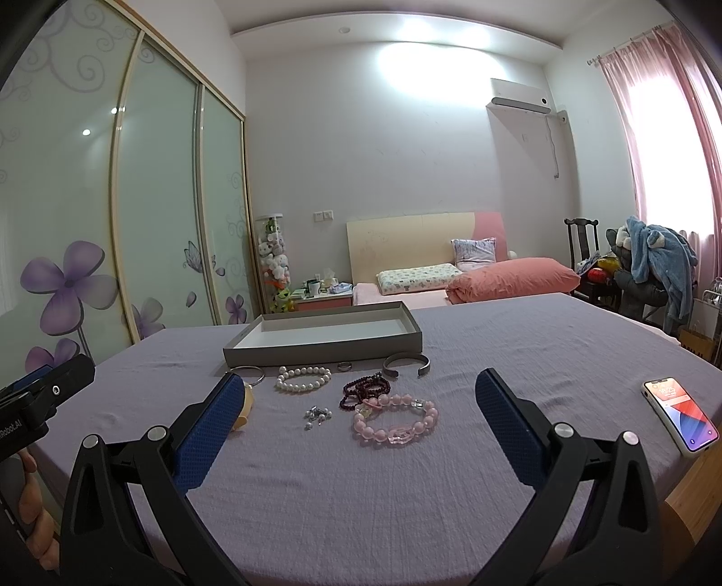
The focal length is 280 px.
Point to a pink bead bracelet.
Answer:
(395,419)

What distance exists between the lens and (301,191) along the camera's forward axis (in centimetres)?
235.5

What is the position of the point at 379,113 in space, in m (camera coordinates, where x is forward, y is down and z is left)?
(2.220, -1.677, -0.175)

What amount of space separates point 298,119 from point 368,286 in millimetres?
1717

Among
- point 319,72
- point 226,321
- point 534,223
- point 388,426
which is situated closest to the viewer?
point 388,426

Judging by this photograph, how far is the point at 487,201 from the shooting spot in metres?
2.374

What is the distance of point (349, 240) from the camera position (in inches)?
93.90

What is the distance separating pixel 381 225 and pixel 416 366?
2.110m

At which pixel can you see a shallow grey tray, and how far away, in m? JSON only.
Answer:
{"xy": [325, 350], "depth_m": 0.411}

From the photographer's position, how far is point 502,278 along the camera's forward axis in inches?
50.37

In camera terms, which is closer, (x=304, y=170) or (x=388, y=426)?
(x=388, y=426)

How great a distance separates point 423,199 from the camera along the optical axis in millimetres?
2378

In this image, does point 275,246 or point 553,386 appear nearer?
point 553,386

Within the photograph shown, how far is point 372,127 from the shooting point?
7.377ft

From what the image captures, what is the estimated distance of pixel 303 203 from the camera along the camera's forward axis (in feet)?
7.794

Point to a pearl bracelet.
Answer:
[303,377]

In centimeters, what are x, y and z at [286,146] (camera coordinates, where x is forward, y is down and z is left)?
(227.2, -135.7, 68.4)

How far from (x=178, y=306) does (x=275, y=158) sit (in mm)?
1671

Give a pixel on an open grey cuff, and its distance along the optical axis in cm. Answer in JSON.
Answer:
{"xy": [406, 363], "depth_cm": 38.9}

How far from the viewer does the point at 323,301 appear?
2.185 m

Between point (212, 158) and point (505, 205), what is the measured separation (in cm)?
260.9

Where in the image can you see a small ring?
(344, 365)

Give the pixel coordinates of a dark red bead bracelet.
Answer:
[364, 391]
